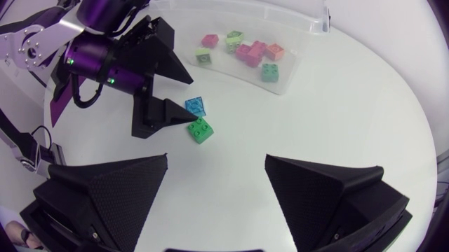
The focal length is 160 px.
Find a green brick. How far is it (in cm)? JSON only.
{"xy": [200, 129], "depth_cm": 25.8}
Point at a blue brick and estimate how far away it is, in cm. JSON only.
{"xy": [193, 103], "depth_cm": 28.4}
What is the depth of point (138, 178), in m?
0.066
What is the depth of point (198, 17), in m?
0.204
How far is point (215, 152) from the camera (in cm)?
25.6
